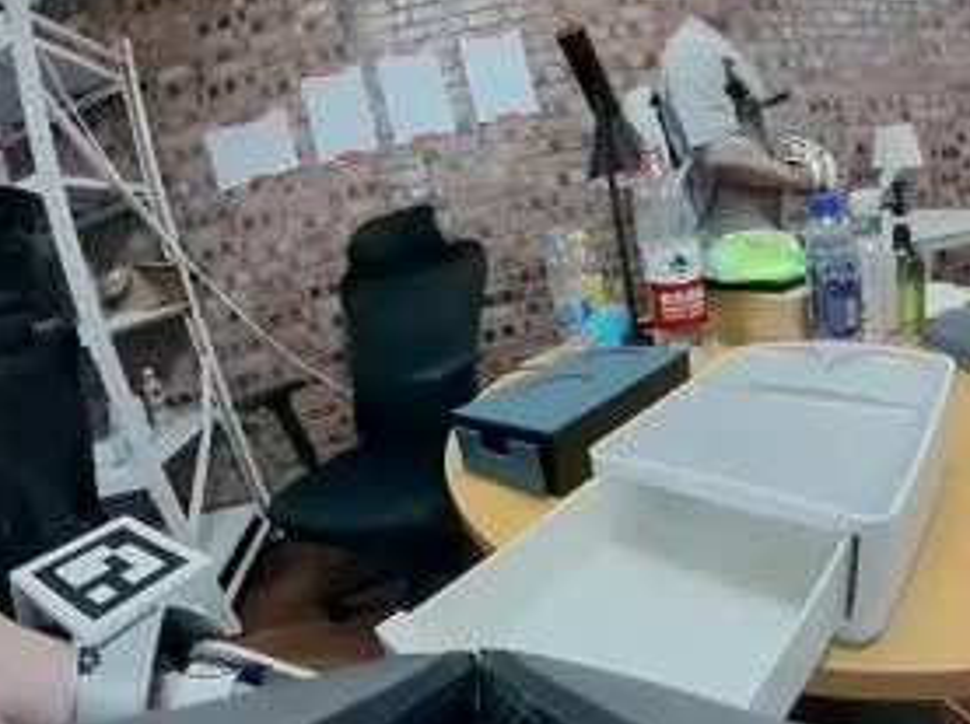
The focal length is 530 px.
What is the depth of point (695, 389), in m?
0.420
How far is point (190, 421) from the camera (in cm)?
163.8
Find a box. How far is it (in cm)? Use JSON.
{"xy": [527, 435], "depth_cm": 46.9}
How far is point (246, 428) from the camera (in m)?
1.910
